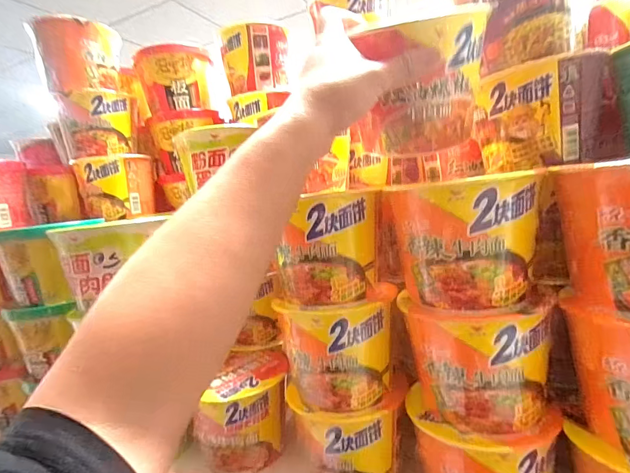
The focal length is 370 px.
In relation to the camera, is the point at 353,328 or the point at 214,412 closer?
the point at 353,328

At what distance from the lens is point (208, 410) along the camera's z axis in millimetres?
442

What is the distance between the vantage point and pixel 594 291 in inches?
11.72

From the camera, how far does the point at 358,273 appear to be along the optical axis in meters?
0.371

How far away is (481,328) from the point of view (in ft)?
0.994

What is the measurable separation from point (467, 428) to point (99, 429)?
292mm

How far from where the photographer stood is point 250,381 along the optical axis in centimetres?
47.4

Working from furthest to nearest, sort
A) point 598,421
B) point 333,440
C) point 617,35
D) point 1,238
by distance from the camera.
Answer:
point 1,238, point 617,35, point 333,440, point 598,421

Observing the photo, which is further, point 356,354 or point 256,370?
point 256,370

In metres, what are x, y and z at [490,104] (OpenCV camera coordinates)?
(0.188, -0.141, 0.401)

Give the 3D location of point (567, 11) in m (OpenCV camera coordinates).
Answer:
(0.248, -0.221, 0.368)

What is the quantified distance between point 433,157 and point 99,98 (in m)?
0.548

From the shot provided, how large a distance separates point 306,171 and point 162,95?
490 mm

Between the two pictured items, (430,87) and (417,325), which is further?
(417,325)

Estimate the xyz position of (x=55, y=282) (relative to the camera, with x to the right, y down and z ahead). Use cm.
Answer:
(-37.3, 6.6, 53.9)

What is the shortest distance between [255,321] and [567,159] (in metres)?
0.452

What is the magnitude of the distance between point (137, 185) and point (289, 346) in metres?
0.432

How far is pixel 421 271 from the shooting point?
1.087ft

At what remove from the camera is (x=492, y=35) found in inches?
15.15

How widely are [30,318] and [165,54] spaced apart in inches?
18.24

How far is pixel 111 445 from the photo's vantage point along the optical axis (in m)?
0.182

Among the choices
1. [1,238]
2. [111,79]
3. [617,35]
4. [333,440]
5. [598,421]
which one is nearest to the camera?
[598,421]

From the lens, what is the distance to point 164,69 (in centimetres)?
64.0
